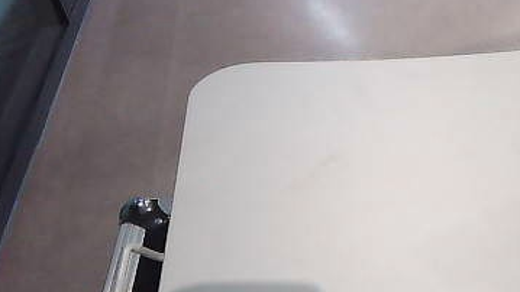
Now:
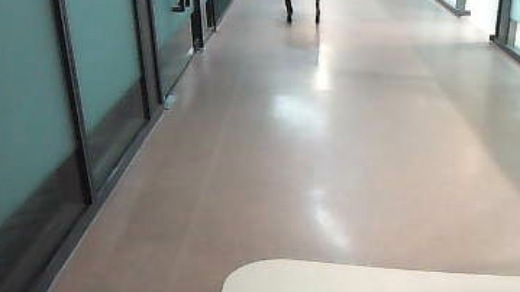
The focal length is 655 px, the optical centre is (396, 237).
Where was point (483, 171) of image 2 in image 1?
out of view
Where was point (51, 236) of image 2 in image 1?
[35, 65]
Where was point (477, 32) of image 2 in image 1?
out of view
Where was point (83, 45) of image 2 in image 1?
out of view
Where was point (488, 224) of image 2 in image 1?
out of view
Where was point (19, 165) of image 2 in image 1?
out of view
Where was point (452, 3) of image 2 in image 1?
out of view
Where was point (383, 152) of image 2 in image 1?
out of view
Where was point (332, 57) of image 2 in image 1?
out of view
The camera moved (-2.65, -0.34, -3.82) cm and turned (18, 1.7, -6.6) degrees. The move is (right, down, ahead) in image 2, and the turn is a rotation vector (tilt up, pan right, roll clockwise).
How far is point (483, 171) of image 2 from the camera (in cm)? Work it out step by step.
Match in image 1: out of view, so can't triangulate
Depth ≈ 285.0 cm
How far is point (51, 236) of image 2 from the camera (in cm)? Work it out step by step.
Match in image 1: (35, 65)
Lens distortion: small
With the camera's turn undone = (35, 65) rotated by (-18, -1.7, 6.6) degrees = (35, 233)
Disparity in x = 35 − 51 = -16 px
Pixels from centre = 35 − 396 = -361 px
Depth = (focal length × move right − pixels from centre × move ahead) ÷ disparity = (655 × (-2.65) − (-361) × (-3.82)) ÷ (-16) = (-1735.75 − 1379.02) ÷ (-16) = -3114.77 ÷ (-16) = 194.7 cm
